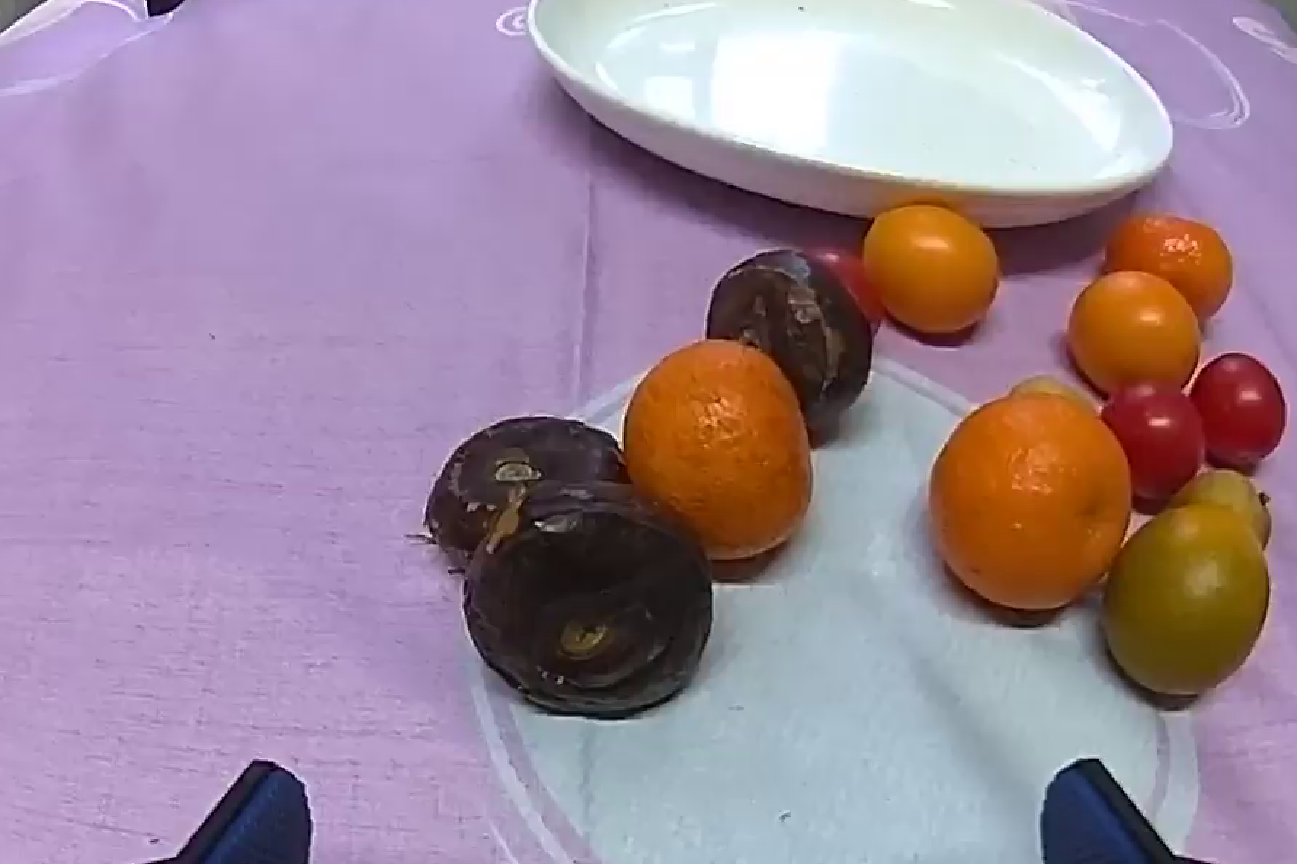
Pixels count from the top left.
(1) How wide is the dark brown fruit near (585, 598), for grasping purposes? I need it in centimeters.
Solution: 4cm
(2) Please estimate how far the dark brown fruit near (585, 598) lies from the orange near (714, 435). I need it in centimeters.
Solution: 4cm
